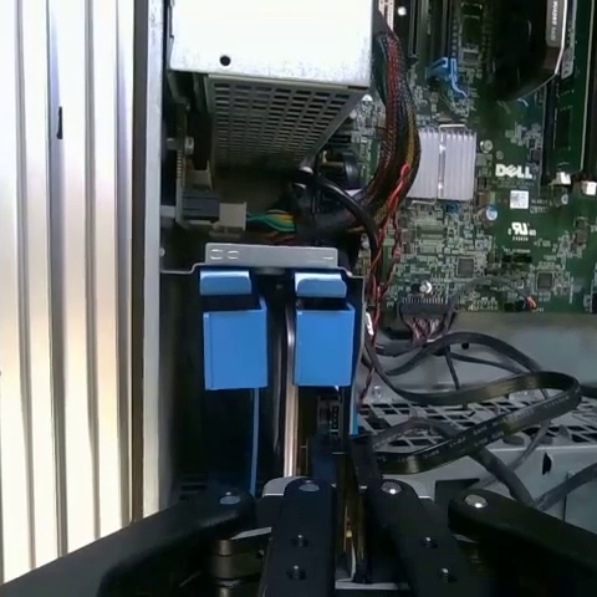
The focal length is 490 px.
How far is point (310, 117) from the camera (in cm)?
18.8
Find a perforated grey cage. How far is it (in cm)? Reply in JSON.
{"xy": [282, 67], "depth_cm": 15.0}
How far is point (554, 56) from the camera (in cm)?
24.2
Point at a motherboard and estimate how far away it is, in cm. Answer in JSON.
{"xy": [545, 218], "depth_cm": 32.6}
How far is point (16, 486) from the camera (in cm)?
29.7
